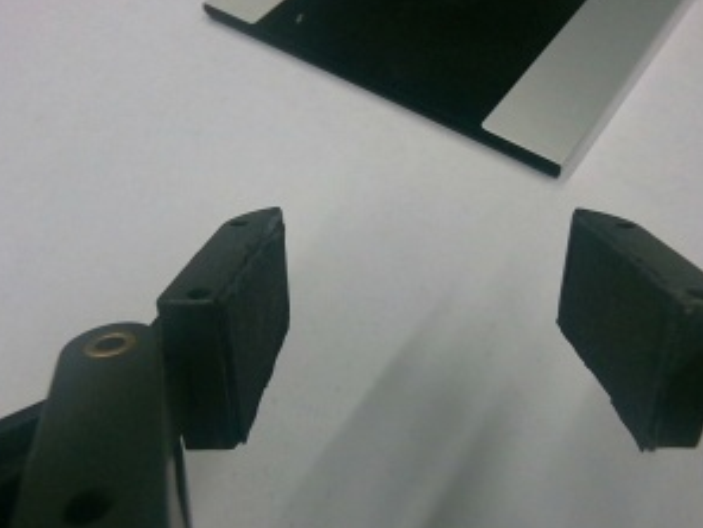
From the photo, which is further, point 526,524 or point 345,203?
point 345,203

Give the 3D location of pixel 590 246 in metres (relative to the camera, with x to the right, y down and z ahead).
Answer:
(0.044, -0.003, 0.091)

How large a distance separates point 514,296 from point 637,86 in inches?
3.71

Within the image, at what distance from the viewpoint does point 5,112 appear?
0.20 m

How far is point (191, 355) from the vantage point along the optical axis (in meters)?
0.08

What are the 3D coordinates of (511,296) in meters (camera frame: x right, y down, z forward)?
(0.044, 0.009, 0.138)

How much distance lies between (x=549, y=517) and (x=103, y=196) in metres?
0.16

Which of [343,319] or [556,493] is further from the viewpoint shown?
[343,319]

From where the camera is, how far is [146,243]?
16.4 cm

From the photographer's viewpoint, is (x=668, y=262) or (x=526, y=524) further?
(x=526, y=524)

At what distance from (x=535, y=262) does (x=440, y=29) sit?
0.11 m

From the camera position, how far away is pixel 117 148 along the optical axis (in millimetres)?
187

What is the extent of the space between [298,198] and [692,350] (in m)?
0.12

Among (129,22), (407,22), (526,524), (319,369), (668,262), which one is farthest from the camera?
(129,22)

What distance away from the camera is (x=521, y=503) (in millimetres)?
112

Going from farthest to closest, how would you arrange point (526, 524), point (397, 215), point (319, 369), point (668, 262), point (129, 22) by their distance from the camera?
1. point (129, 22)
2. point (397, 215)
3. point (319, 369)
4. point (526, 524)
5. point (668, 262)

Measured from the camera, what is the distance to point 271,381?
136 mm

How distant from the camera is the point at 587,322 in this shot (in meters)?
0.09

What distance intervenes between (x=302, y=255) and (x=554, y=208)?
77 millimetres

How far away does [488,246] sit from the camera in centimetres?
14.7

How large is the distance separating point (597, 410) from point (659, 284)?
0.06 m

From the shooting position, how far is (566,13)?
0.629 ft

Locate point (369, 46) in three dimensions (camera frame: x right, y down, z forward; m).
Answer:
(0.007, -0.082, 0.195)
